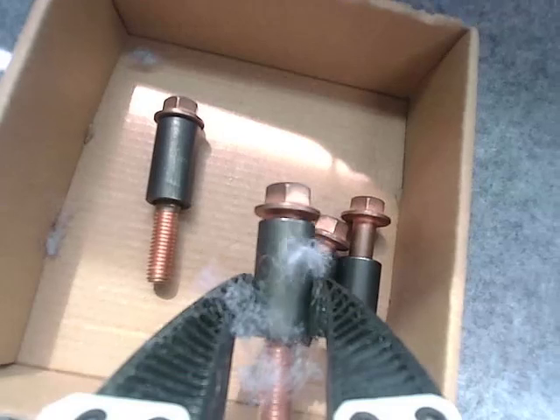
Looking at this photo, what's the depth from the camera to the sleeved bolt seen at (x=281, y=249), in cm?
10.6 centimeters
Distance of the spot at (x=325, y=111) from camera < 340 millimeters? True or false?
True
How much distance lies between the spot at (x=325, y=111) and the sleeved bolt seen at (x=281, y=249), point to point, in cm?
10.2 centimeters
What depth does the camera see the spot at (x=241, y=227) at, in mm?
170 millimeters
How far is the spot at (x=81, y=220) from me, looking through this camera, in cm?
16.2 centimeters
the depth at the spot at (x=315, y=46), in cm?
17.0 centimeters
